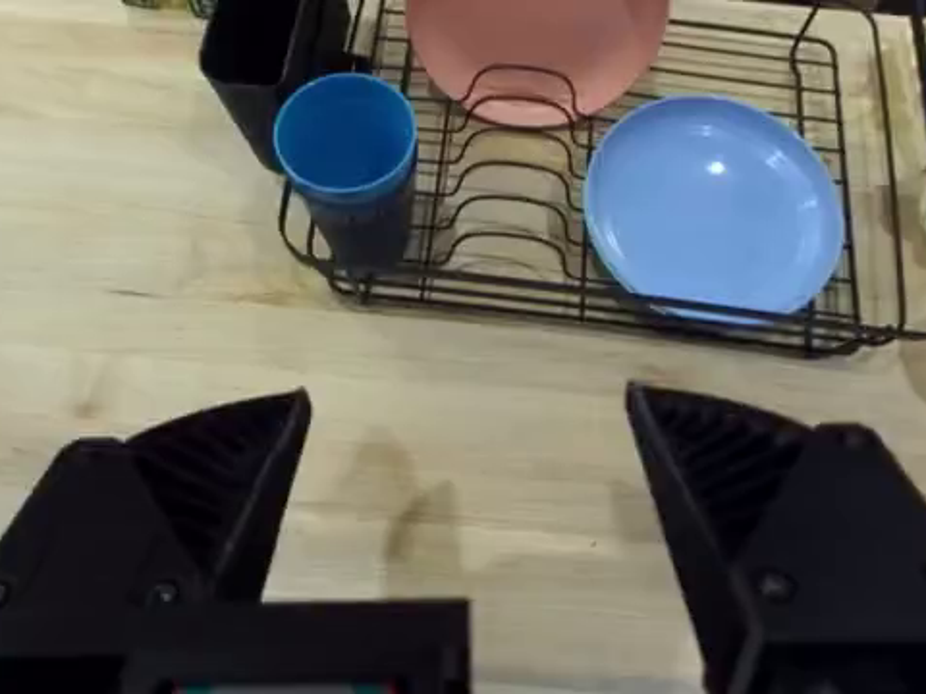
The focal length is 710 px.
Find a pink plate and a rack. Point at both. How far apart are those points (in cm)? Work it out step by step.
Pink plate: pixel (589, 39), depth ≈ 50.3 cm
Rack: pixel (498, 259), depth ≈ 51.0 cm
Offset across the image ≈ 16.9 cm
Depth offset = 51.0 − 50.3 = 0.7 cm
Distance = √(offset across the image² + depth offset²) = √(16.9² + 0.7²) = 16.9 cm
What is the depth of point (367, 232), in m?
0.407
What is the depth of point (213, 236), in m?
0.508
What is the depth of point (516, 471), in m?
0.460
